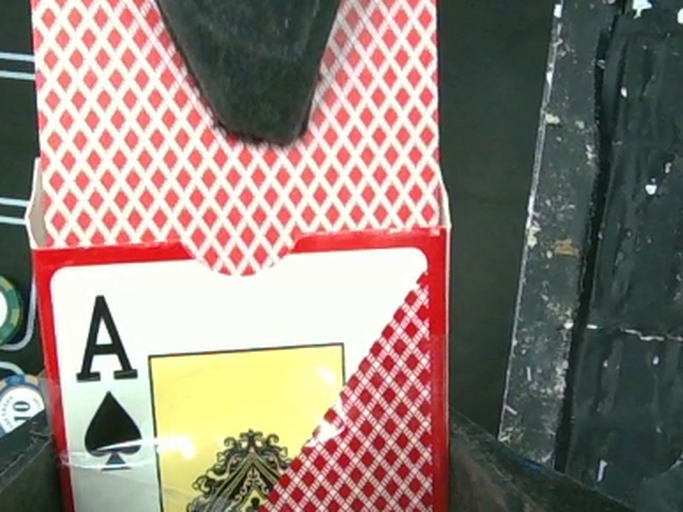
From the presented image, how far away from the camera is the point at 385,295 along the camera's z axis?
0.11 meters

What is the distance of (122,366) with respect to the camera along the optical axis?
0.11 m

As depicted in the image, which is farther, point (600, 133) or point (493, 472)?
point (600, 133)

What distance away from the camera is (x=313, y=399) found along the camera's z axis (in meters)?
0.11

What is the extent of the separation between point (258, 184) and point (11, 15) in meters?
0.33

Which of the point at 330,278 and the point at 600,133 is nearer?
the point at 330,278

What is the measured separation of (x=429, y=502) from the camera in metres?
0.12

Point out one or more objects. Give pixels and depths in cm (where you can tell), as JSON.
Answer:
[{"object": "card box", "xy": [246, 496], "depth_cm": 11.0}, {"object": "blue chip", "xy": [13, 408]}, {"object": "playing cards", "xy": [122, 126], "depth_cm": 10.6}]

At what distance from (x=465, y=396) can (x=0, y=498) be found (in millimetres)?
307

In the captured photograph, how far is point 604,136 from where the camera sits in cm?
38.9

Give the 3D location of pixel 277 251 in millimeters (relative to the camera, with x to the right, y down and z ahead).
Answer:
(-10, -1, 110)

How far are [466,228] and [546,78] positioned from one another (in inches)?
3.53

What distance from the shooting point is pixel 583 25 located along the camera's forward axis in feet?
1.28

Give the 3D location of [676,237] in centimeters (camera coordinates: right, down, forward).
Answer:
(17.6, -0.9, 38.5)

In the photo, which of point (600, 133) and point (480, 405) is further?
point (600, 133)

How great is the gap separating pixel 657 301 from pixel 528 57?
5.71 inches

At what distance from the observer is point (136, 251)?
4.19 inches

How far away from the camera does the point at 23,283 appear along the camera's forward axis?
1.182 ft
